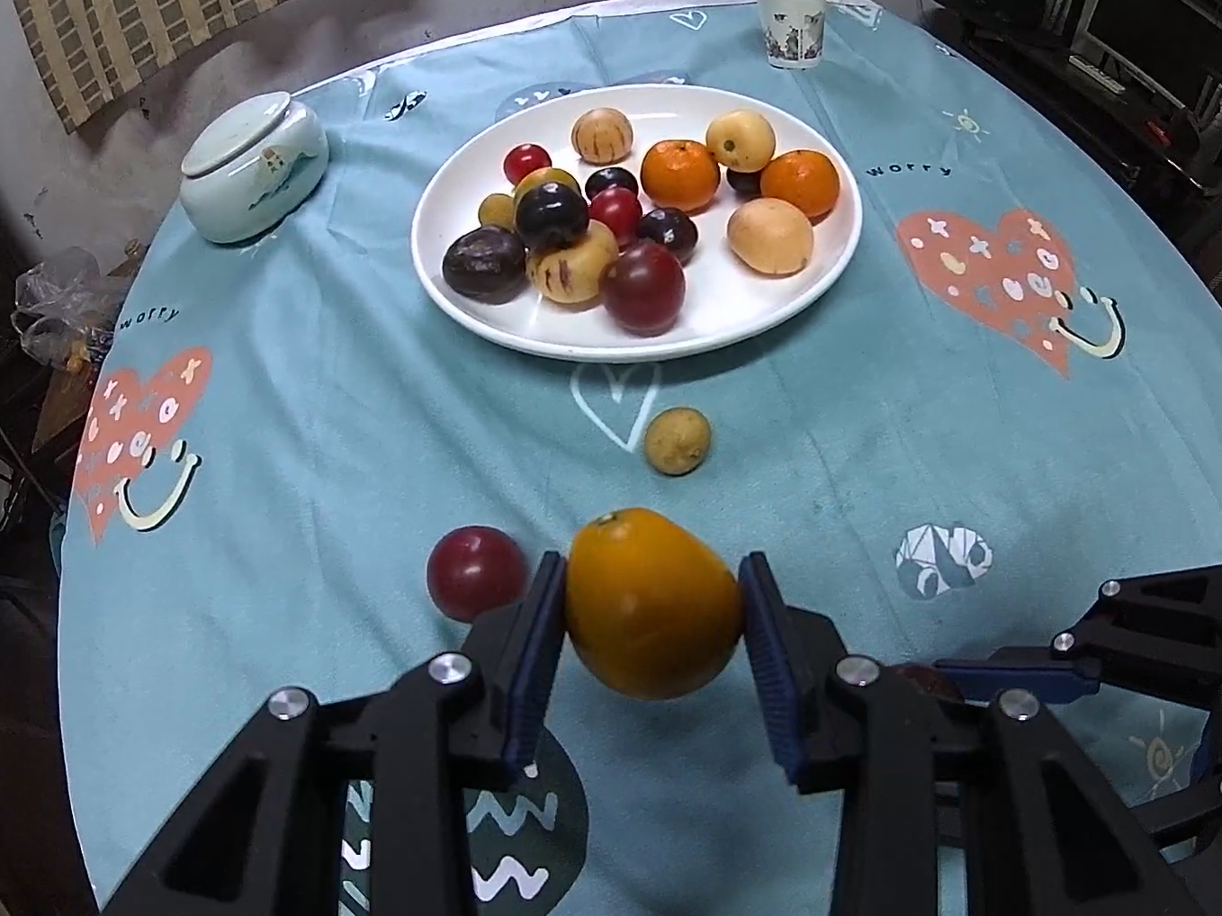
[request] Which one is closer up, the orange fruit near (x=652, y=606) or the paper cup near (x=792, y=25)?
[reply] orange fruit
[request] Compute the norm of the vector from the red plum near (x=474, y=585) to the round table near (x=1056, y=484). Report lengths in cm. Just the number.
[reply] 27
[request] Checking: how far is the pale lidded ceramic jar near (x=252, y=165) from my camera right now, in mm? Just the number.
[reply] 291
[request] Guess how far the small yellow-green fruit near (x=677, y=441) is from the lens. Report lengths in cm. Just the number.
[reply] 22
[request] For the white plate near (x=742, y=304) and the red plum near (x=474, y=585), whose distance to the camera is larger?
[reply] white plate
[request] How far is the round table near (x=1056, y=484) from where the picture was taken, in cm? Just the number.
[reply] 22
